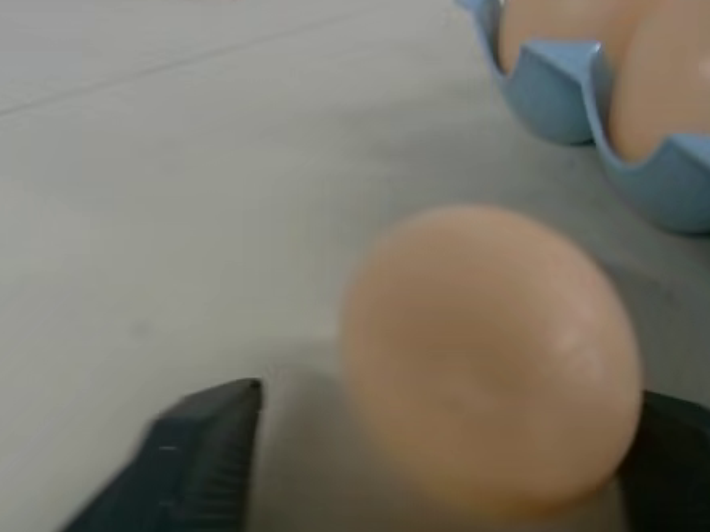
Q1. Exceeds 1 inch in width: the loose egg at (495, 354)?
A1. yes

Q2. How far is the loose egg at (495, 354) from where the picture was taken in inches? Answer in a sentence.
A2. The distance between the lens and the loose egg at (495, 354) is 3.1 inches.

